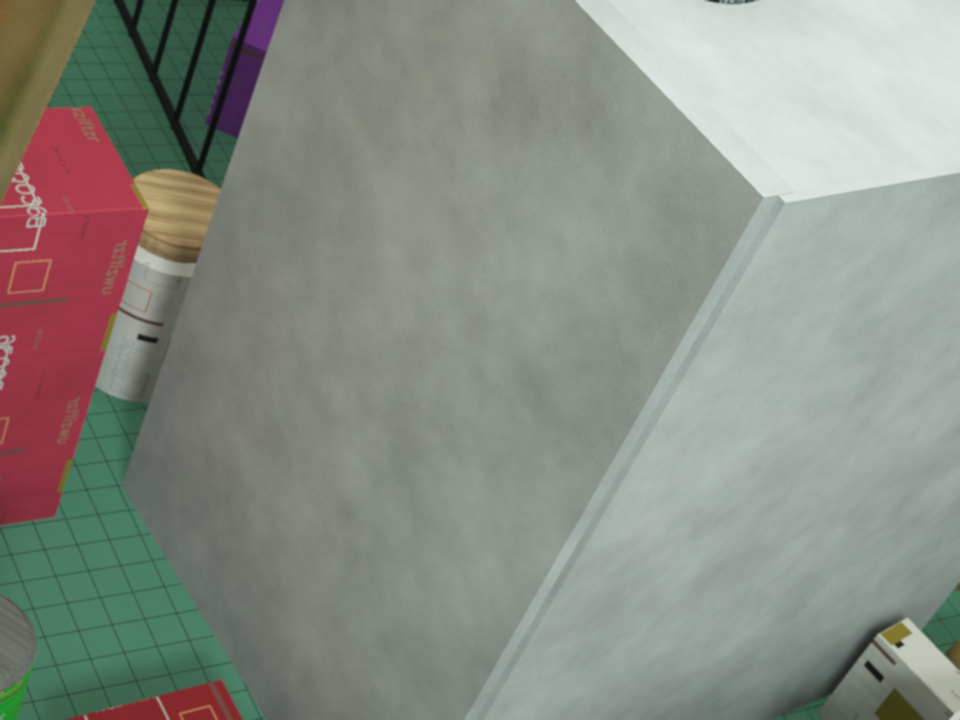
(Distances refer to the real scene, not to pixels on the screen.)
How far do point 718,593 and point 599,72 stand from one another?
0.281m

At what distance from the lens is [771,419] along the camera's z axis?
722 mm

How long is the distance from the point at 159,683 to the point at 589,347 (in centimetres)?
33.5

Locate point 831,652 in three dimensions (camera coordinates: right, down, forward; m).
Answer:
(0.188, 0.157, 0.994)

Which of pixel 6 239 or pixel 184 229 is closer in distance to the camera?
pixel 6 239

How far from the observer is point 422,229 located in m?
0.740

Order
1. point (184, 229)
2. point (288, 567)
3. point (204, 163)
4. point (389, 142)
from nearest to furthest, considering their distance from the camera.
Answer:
point (389, 142)
point (288, 567)
point (184, 229)
point (204, 163)

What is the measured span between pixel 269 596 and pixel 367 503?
0.345 ft

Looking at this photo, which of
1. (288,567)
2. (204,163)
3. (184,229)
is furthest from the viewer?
(204,163)

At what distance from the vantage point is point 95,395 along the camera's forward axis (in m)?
1.020

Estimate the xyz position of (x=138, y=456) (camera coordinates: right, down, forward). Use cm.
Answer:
(-17.6, 5.0, 95.8)

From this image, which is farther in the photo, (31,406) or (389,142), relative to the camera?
(31,406)

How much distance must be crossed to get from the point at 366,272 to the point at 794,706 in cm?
40.7

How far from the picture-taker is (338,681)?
84.5 centimetres

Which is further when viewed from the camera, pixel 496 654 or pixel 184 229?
pixel 184 229

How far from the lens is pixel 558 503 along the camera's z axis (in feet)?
2.308

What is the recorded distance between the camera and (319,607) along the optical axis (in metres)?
0.847

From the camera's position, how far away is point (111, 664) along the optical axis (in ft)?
2.930

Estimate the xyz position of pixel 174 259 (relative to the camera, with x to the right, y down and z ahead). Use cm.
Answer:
(-15.8, -5.2, 95.6)

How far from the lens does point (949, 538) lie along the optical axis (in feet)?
3.173

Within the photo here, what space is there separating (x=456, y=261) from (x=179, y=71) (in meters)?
0.602

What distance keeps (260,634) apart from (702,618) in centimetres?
21.3

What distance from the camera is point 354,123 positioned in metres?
0.763
